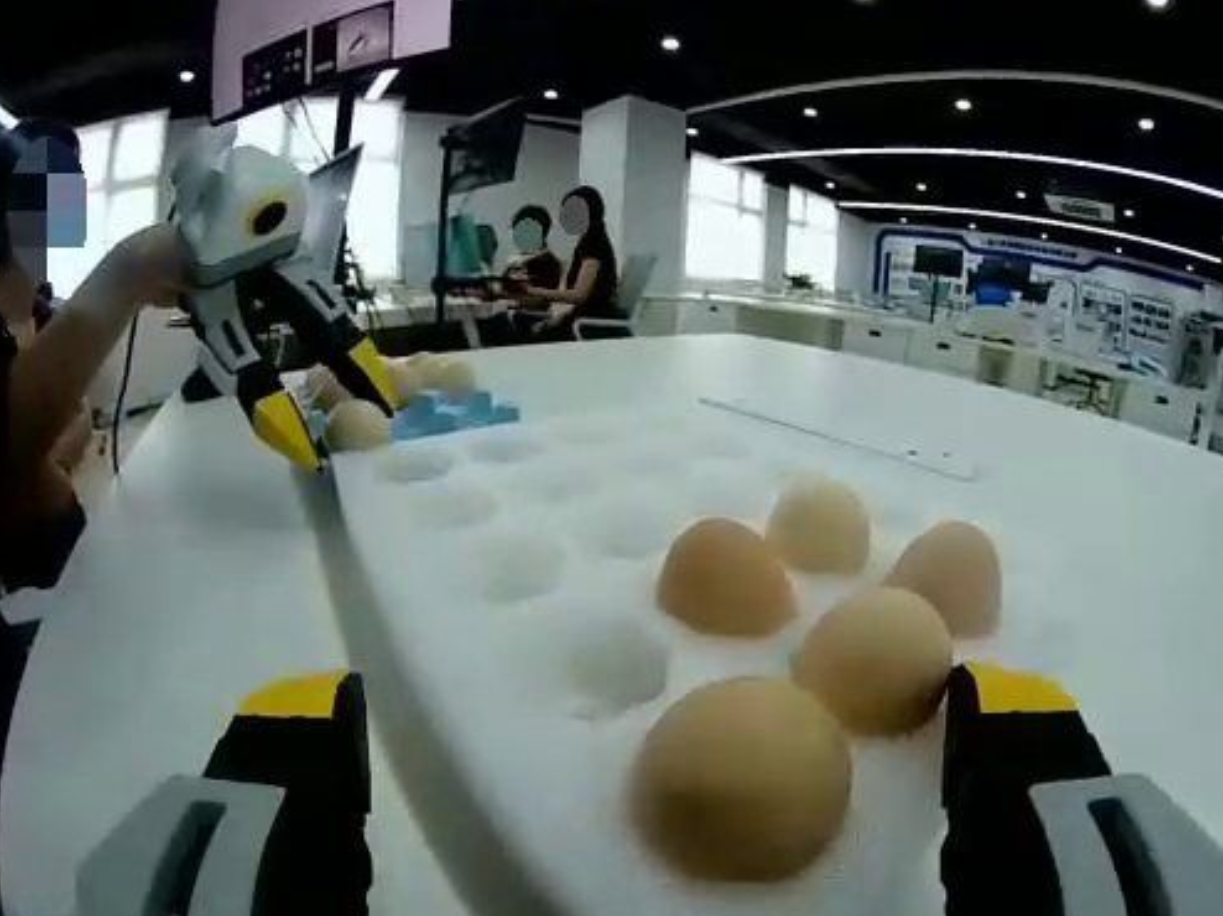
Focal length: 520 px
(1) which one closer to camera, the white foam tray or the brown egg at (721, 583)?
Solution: The brown egg is the nearer one.
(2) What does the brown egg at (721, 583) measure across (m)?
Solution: I'd put it at 0.042 m.
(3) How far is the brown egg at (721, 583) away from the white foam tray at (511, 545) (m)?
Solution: approx 0.081 m
